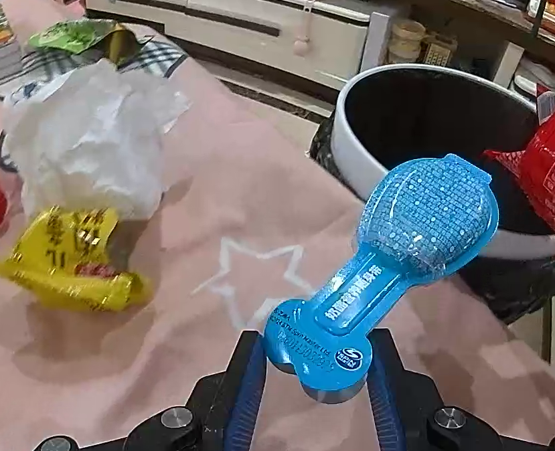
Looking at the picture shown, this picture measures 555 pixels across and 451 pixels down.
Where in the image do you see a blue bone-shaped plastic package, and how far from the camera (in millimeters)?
(399, 239), 126 millimeters

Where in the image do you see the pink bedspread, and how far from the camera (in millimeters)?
(211, 346), 168 millimeters

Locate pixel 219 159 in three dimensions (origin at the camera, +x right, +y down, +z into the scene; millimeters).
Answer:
(-35, -39, 245)

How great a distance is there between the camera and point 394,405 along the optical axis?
0.083 m

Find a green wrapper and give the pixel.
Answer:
(81, 35)

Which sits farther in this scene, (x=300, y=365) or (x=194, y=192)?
(x=194, y=192)

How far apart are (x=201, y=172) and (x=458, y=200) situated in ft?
0.497

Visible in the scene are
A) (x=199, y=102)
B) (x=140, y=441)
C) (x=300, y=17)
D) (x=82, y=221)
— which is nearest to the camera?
(x=140, y=441)

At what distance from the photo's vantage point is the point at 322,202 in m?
0.222

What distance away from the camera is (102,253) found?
0.475 feet

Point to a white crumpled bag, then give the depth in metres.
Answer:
[91,139], 0.168 metres

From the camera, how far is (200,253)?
202mm

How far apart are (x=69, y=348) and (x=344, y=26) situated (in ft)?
3.480

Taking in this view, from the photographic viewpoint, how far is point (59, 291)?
141 mm

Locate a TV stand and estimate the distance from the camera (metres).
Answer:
(265,5), 1.065 metres

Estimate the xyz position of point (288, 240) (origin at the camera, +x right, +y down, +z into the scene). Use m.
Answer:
(0.006, 0.008, 0.211)

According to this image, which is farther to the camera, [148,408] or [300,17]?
[300,17]

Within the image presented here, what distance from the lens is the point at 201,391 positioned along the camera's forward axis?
0.303 ft

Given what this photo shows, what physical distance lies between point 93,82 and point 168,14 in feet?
4.223

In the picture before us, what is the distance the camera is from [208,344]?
169mm

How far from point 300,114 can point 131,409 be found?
3.592 feet

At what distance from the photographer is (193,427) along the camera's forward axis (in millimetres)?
76

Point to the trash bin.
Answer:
[365,139]
